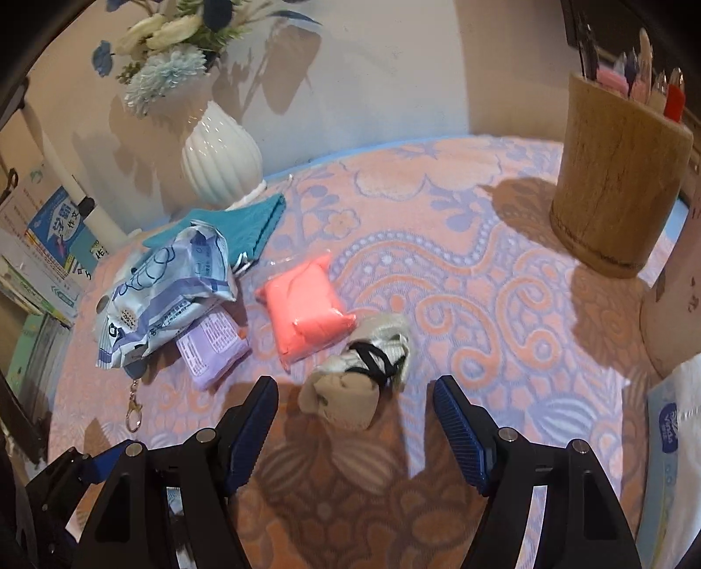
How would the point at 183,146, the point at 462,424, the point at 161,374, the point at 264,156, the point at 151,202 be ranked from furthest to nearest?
the point at 151,202
the point at 264,156
the point at 183,146
the point at 161,374
the point at 462,424

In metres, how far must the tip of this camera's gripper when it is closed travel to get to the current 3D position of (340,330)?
0.028

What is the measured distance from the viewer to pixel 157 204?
14.02 inches

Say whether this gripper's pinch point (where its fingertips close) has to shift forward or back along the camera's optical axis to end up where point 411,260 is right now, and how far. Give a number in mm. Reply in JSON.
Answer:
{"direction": "forward", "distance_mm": 36}

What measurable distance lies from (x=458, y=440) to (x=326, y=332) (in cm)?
7.9

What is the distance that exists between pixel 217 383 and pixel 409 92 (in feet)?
1.177

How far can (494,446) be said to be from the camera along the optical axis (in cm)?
6.6

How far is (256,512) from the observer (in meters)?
0.100

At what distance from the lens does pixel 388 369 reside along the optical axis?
112mm

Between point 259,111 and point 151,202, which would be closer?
point 259,111

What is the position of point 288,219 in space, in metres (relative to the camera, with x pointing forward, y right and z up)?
(0.224, -0.057, 0.079)

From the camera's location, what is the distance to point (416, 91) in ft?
0.798

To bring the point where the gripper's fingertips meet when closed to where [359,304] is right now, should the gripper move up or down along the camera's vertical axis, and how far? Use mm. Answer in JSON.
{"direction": "up", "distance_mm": 40}

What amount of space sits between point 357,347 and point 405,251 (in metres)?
0.082

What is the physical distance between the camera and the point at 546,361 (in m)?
0.108

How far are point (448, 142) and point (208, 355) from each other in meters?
0.295

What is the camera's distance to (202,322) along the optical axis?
0.153 metres

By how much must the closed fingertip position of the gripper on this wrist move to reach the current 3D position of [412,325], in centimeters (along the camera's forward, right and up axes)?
(1.1, 3.0, 2.8)

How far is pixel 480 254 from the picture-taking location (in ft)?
0.507

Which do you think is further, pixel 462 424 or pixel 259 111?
pixel 259 111

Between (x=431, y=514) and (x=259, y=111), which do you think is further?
(x=259, y=111)

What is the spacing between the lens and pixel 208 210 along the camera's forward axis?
25.7 cm

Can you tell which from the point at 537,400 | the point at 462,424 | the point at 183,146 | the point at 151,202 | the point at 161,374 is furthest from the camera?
the point at 151,202

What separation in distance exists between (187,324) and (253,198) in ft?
0.621

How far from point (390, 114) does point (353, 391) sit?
32.8 centimetres

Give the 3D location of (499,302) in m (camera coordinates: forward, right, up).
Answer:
(0.133, 0.080, 0.004)

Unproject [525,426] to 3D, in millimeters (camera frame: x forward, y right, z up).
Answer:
(96, 77, -52)
